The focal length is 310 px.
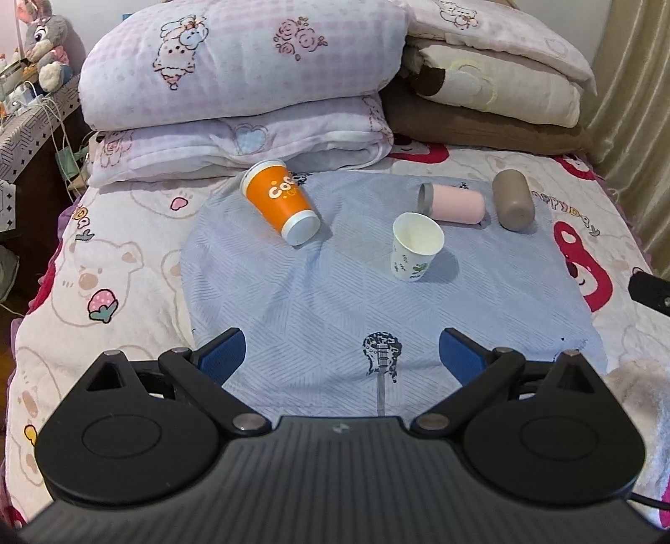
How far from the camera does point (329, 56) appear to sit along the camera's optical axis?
0.433 metres

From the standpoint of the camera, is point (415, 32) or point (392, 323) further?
point (415, 32)

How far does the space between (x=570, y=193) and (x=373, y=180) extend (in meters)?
0.558

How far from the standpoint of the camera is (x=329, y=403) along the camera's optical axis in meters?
0.347

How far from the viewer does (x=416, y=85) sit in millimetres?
610

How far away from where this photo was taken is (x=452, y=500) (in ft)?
0.124

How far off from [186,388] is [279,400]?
0.307 meters

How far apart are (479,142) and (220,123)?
60.9cm

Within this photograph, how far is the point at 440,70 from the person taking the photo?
548mm

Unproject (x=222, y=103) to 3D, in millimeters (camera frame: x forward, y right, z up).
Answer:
(476, -205, 272)

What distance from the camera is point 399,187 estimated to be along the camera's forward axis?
22.74 inches

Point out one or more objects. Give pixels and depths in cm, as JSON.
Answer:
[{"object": "white paper cup", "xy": [415, 246], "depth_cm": 41.3}, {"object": "blue cloth", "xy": [318, 293], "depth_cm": 43.3}, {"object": "pink cup", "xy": [454, 204], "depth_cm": 49.1}, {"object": "brown cup", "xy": [512, 205], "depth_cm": 48.9}, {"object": "orange cup", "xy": [279, 201], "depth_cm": 45.6}]

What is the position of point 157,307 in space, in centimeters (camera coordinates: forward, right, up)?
(41.7, -27.8, -7.6)

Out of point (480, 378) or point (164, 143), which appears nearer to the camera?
point (480, 378)

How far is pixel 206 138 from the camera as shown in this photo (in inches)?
20.85

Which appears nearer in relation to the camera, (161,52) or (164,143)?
(161,52)

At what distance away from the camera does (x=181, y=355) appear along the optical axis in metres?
0.090

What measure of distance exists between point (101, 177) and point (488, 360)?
720 mm
